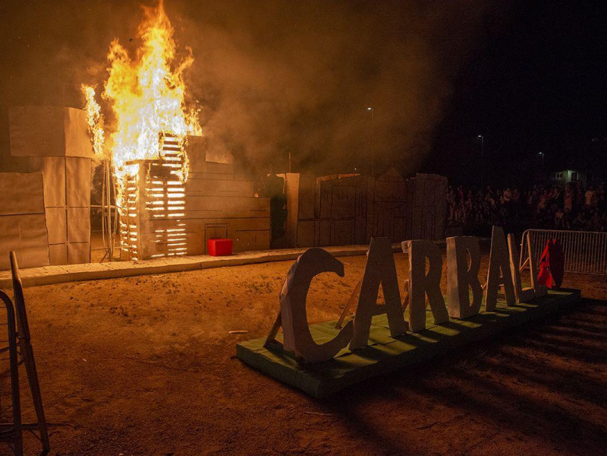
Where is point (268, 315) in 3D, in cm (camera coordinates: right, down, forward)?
(-54, 136, 684)

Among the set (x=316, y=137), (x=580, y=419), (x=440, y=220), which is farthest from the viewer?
(x=316, y=137)

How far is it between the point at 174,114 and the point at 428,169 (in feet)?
106

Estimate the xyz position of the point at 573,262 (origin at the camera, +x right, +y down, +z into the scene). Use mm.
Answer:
(6944, 888, 11463)

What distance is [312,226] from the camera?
46.4 feet

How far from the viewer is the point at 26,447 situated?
124 inches

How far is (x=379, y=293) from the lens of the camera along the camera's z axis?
28.1ft

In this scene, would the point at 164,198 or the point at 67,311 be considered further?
the point at 164,198

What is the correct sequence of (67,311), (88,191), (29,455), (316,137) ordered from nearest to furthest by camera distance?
(29,455)
(67,311)
(88,191)
(316,137)

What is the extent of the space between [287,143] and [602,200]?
52.3ft

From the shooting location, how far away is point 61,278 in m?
8.65

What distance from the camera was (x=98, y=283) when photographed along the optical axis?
877 centimetres

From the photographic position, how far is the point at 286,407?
12.7 ft

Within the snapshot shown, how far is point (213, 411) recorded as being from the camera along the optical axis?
12.3 ft

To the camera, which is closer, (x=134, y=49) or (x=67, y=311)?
(x=67, y=311)

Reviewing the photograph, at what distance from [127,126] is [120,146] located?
55 cm

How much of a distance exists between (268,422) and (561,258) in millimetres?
7271

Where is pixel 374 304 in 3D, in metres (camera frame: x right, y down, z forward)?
(0.79, 0.85, 4.92)

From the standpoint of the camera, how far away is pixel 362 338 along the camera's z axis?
485cm

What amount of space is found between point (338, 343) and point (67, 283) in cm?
645

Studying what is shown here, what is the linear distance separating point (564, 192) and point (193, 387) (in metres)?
21.1

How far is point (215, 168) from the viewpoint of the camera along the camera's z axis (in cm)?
1196

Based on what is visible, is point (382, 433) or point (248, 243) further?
point (248, 243)
